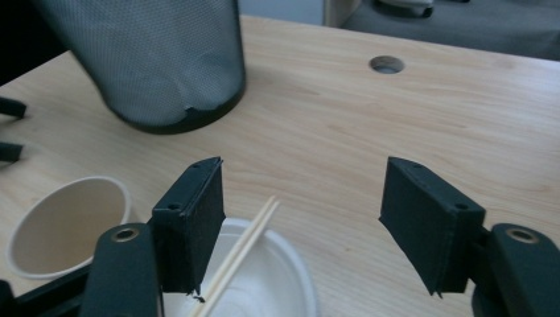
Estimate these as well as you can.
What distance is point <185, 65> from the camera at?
Approximately 30.8 centimeters.

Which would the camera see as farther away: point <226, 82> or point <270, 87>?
Point <270, 87>.

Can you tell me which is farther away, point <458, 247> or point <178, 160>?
Point <178, 160> is further.

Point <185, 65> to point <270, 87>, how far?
Around 13.5 centimeters.

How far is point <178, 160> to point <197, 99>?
Around 7.5 centimeters.

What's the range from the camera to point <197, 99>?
I'd estimate 33.9 centimeters.

